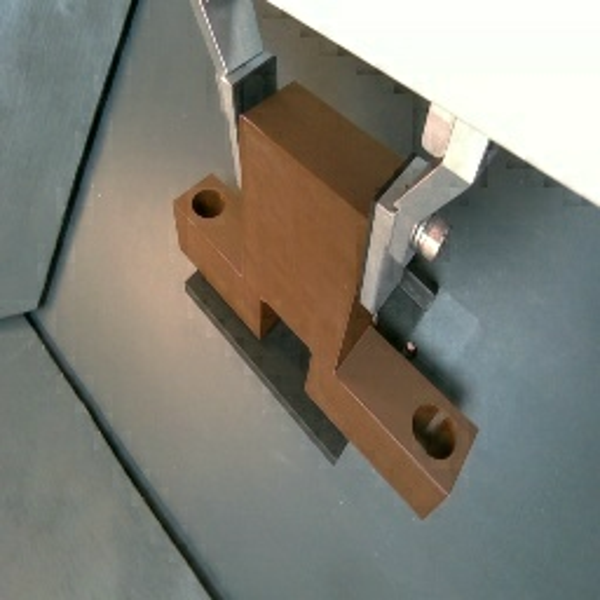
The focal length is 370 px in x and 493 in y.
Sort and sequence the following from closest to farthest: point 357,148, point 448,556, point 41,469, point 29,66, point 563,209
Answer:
point 357,148, point 563,209, point 448,556, point 29,66, point 41,469

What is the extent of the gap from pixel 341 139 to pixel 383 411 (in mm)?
88

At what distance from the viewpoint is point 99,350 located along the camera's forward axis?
0.314 metres

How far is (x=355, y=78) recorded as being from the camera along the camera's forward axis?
0.702 feet

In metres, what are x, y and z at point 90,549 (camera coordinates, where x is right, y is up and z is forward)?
(-0.154, -0.143, 0.275)

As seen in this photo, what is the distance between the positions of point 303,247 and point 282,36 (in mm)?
138

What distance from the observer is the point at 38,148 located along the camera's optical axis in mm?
288

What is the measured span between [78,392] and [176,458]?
0.115m

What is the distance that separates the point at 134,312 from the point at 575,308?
29.2 centimetres

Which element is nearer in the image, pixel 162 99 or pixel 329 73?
pixel 329 73

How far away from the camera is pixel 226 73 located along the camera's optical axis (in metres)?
0.134

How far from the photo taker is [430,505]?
0.152 metres

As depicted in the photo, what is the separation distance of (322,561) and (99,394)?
215 mm

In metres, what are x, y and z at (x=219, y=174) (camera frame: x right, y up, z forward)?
(-0.052, 0.065, 0.255)

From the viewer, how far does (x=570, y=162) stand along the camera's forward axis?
0.062m

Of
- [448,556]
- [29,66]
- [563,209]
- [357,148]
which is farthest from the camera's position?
[29,66]

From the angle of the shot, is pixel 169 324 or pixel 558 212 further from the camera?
pixel 169 324

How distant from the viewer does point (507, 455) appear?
0.194 m

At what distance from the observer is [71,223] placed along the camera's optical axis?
1.046 ft

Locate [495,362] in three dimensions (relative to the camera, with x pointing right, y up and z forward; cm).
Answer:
(10.8, -2.5, 19.4)

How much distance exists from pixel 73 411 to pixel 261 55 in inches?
11.31

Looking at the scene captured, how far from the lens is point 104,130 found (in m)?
0.296

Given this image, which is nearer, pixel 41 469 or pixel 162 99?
pixel 162 99
